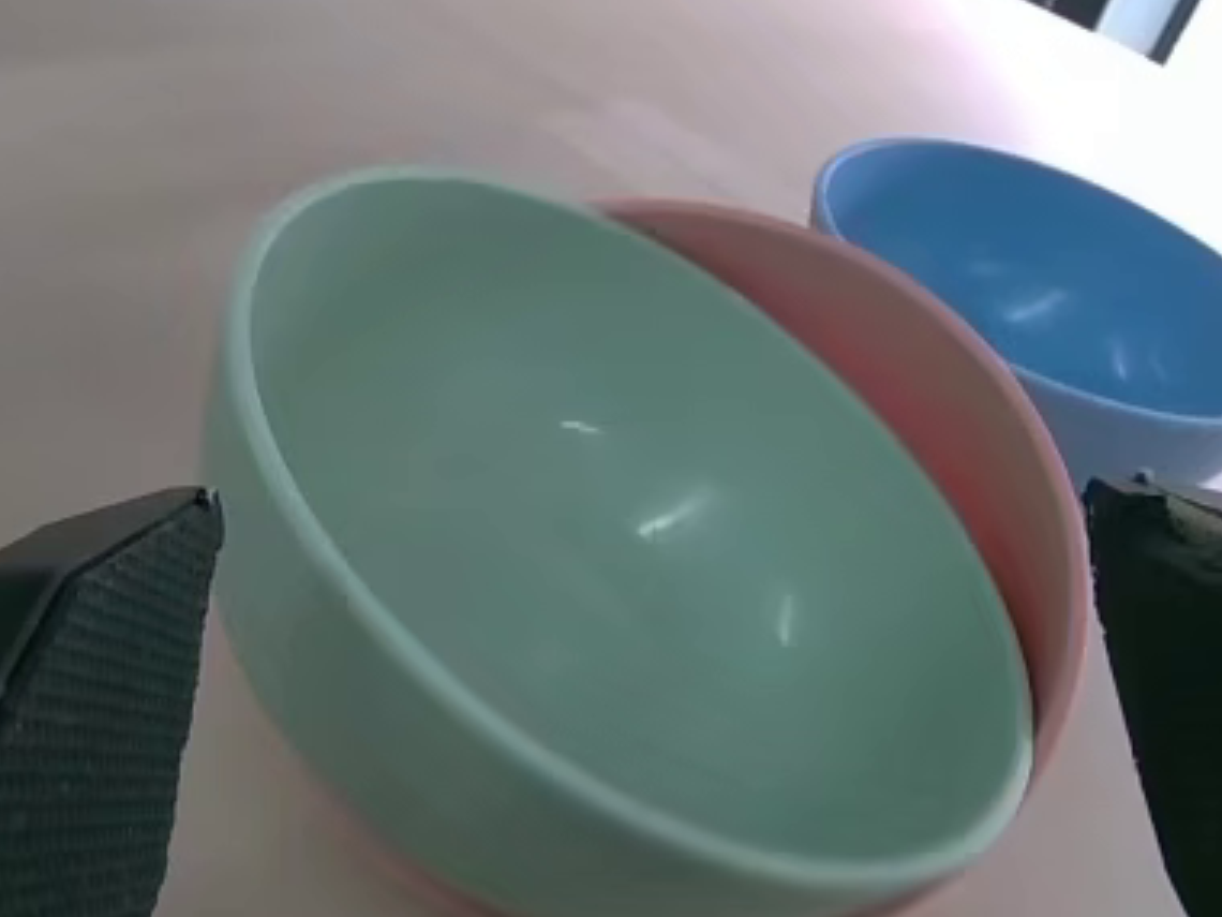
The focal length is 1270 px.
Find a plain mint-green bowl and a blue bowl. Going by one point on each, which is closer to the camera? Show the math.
Plain mint-green bowl: at (593, 590), depth ≈ 23.6 cm
Blue bowl: at (1156, 365), depth ≈ 34.6 cm
Comparison: 23.6 < 34.6
Closer to the camera: plain mint-green bowl
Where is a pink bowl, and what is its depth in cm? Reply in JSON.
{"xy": [943, 390], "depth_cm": 24.0}
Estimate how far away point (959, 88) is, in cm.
59.5
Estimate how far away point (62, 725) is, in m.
0.071
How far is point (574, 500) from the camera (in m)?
0.244
